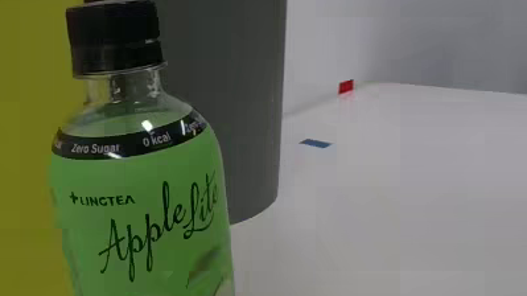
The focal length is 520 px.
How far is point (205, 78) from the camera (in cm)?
40.2
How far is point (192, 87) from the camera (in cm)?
40.1
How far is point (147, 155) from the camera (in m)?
0.16
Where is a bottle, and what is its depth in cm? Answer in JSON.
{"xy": [151, 266], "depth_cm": 17.3}
